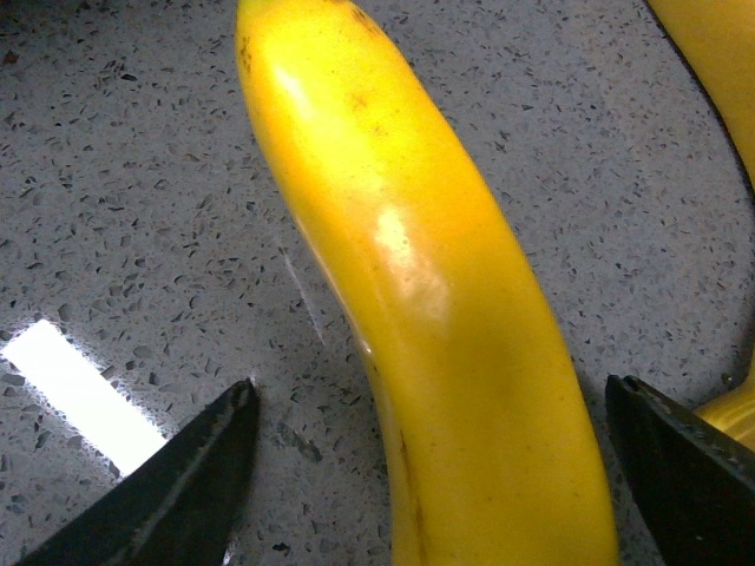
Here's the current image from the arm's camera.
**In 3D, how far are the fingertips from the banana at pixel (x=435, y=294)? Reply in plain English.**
Measured from the fingertips, the banana at pixel (x=435, y=294) is 0.03 meters away.

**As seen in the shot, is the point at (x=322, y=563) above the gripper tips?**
No.

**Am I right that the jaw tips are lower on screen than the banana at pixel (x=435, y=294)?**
Yes.

